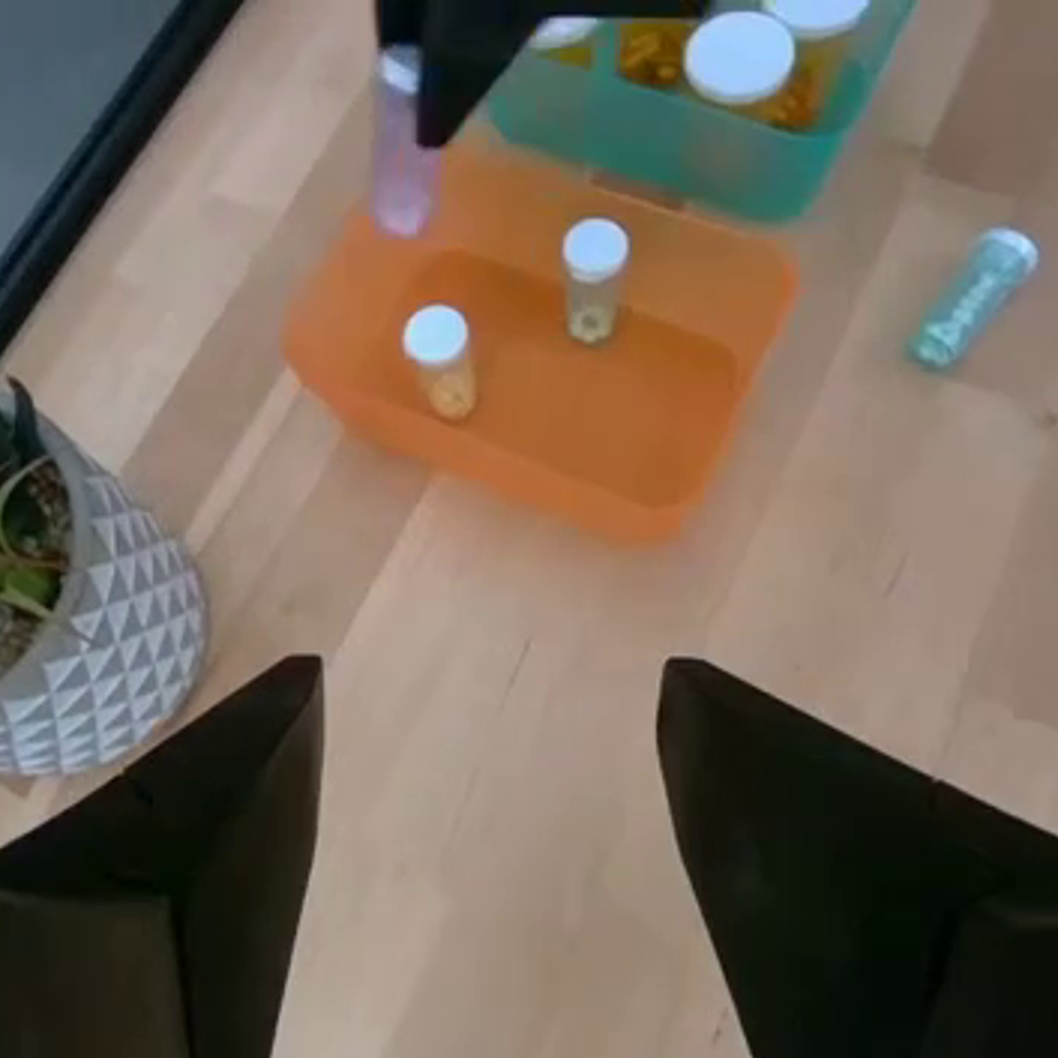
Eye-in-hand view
Find the depth of the white cap located at (747, 55).
A. 30.8 inches
B. 4.7 inches
C. 8.9 inches
D. 16.5 inches
D. 16.5 inches

Does the width of the orange bin located at (594, 433) exceed 9 inches?
A. No
B. Yes
A. No

Based on this photo, what's the distance between the orange bin located at (594, 433) and the teal bin located at (627, 130)?
A. 5.7 inches
B. 2.6 inches
C. 12.4 inches
A. 5.7 inches

How long is the orange bin located at (594, 433)?
A. 7.7 inches
B. 3.7 inches
C. 1.8 inches
A. 7.7 inches

